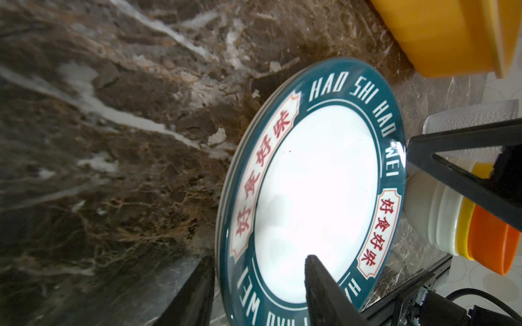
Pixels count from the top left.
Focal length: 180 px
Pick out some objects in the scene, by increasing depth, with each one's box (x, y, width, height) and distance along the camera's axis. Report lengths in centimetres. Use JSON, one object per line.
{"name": "green and white plate", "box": [215, 58, 191, 268], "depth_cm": 13.9}
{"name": "yellow plastic container", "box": [456, 162, 38, 99], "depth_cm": 19.9}

